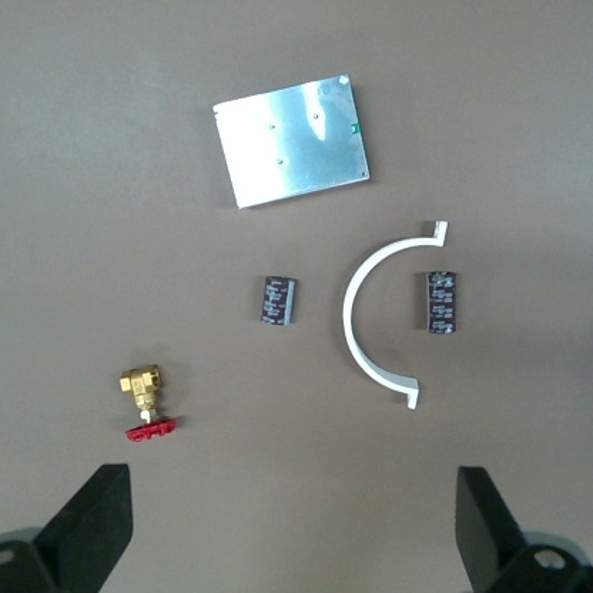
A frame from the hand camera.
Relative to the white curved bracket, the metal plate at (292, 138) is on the left in the image.
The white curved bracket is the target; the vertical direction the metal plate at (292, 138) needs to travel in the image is down.
